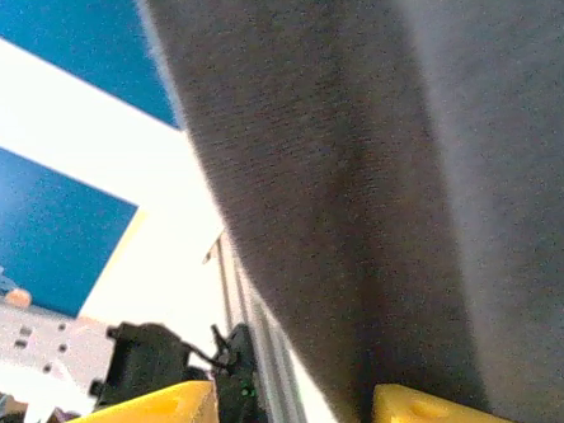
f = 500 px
extra camera distance pixel 405,366 compared to pixel 541,170 (cm) = 2.8
further back: pixel 182,395 or pixel 144,98 = pixel 144,98
pixel 335,141 observed depth (cm) = 7.9
pixel 23,14 distance from lens (cm) = 55.4
pixel 249,168 z-depth (cm) = 7.4
